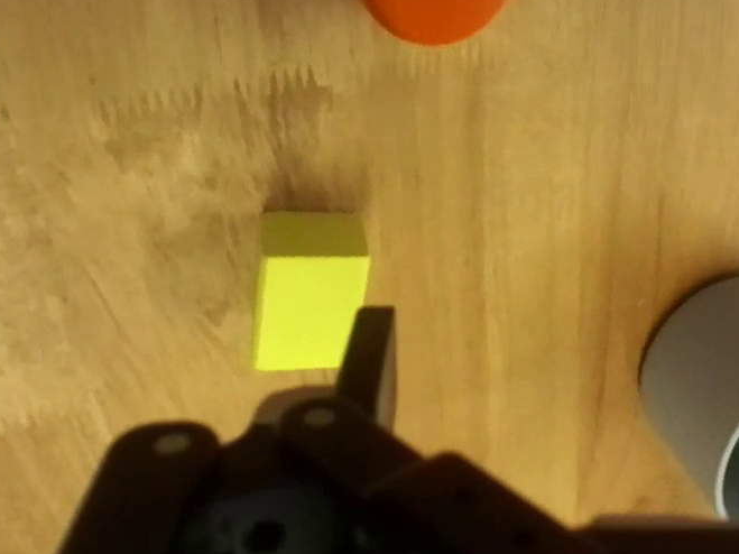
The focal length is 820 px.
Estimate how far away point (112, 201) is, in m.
0.210
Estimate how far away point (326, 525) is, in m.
0.115
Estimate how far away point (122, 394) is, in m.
0.235
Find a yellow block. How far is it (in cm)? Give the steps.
Position in the image: (314, 245)
Endpoints: (306, 368), (317, 213)
Size in the image = √((317 - 306)² + (368 - 213)²) = 155 px
True size ≈ 4.2 cm
Distance from the camera = focal length · true size / size in the image = 820 · 4.2 / 155 = 22.2 cm
